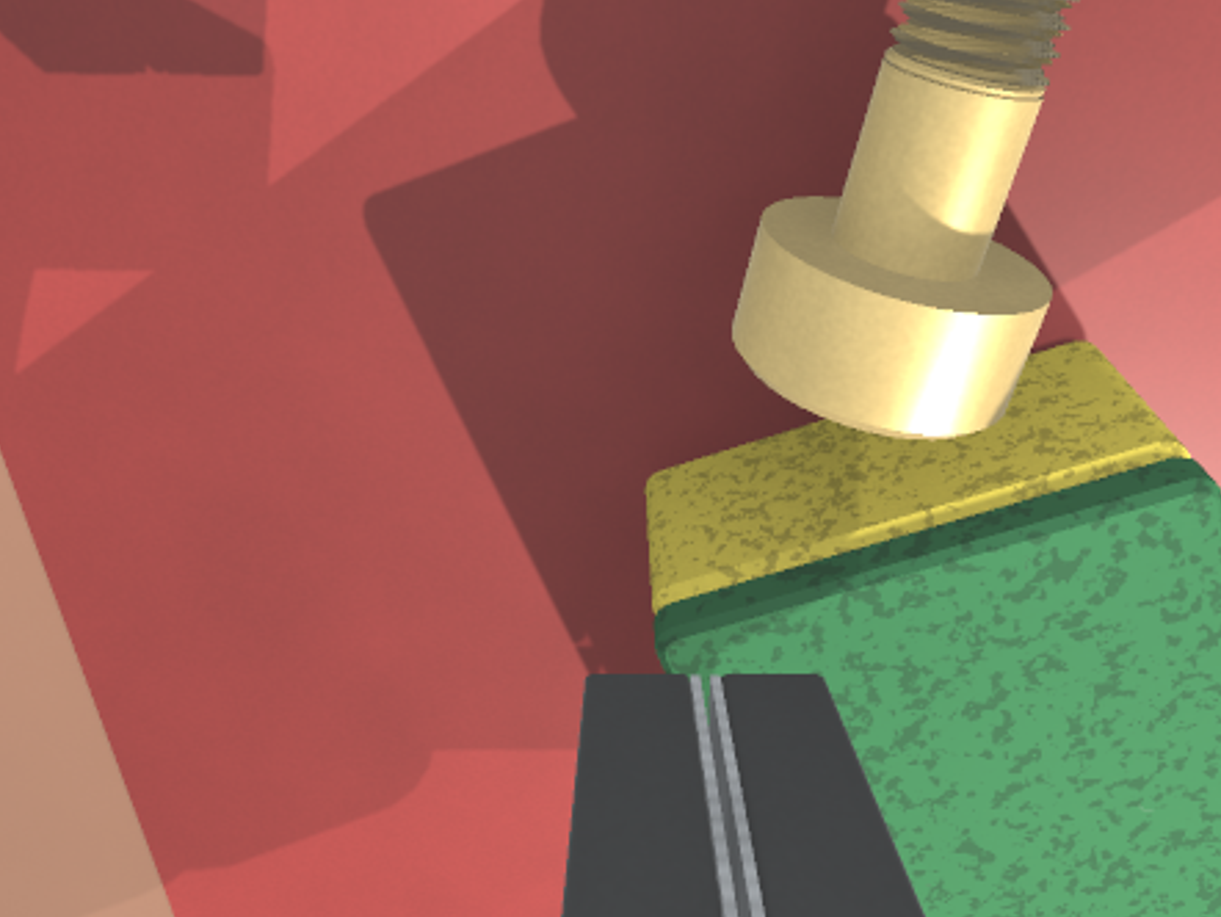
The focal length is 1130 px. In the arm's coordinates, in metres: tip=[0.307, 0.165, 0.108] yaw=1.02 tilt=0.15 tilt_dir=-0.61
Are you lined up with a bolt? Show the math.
Bolt: at (946, 133)
Spot straight below the gripper: (687, 639)
Error right in the picture ≈ 0.023 m
Error up in the picture ≈ 0.050 m
Picture right, in the arm's axes = (cos(yaw), sin(yaw)) = (cos(1.02), sin(1.02)) = (0.523, 0.852)
Picture up, in the arm's axes = (-sin(yaw), cos(yaw)) = (-0.852, 0.523)
Move = error right · picture right + error up · picture up = 0.023 · (0.523, 0.852) + 0.050 · (-0.852, 0.523) = (-0.031, 0.046) m
Goal = tip + move = (0.307, 0.165) + (-0.031, 0.046) = (0.276, 0.211) m
Distance to move = √((-0.031)² + 0.046²) = 0.055 m
Lined up (within 0.02 m)? 0.055 ≥ 0.02, so no
